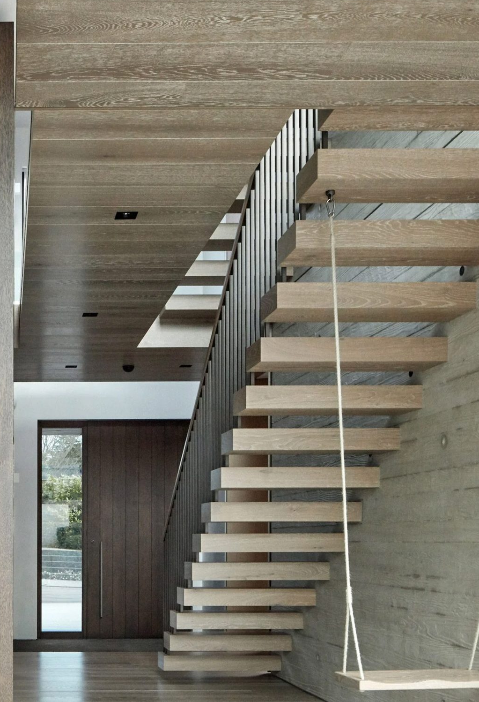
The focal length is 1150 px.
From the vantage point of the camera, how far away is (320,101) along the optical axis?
3.83 meters

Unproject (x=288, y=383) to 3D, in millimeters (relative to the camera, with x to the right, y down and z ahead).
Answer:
(351, 231, 8209)

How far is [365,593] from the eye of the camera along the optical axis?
6.26 metres

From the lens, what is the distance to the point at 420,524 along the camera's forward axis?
5.45 meters

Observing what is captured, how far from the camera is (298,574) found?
706 centimetres

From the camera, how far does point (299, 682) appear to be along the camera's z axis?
7.56 meters

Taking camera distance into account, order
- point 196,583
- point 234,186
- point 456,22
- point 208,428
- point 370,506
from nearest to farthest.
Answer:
point 456,22 < point 234,186 < point 370,506 < point 208,428 < point 196,583

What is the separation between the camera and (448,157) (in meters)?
4.31

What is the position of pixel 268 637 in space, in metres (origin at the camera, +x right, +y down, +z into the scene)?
(0.20, 1.97, 7.84)

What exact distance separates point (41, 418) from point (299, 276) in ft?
15.8

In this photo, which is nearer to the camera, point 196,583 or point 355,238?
point 355,238

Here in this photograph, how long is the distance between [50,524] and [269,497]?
425 cm

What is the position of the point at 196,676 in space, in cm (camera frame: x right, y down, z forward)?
(-31, 235, 824)

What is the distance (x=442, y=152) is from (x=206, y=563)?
3.69 metres

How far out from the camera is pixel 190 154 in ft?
15.7

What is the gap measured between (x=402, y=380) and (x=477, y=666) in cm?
170

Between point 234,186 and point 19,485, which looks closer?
point 234,186

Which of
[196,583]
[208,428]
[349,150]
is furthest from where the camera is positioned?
[196,583]

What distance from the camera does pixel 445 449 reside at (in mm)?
5174

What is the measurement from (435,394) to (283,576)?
2183mm

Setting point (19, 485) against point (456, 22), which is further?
point (19, 485)

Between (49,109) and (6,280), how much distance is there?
97 centimetres

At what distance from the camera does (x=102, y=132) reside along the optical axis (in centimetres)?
449
